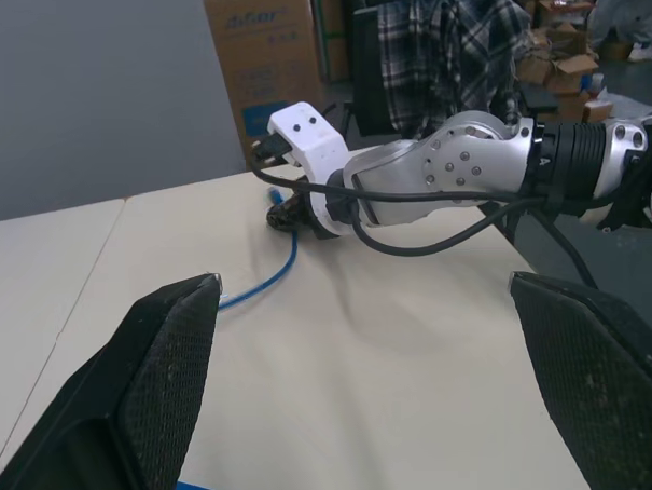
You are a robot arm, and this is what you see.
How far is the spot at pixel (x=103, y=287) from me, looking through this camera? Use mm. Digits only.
409
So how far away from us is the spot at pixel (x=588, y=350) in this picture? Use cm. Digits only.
7.2
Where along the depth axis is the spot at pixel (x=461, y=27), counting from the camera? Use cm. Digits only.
110.0
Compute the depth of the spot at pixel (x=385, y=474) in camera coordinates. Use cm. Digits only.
23.2
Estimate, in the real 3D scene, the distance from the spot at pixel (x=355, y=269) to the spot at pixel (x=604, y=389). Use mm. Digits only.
304
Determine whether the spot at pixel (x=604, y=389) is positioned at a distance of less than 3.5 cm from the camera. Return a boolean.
False
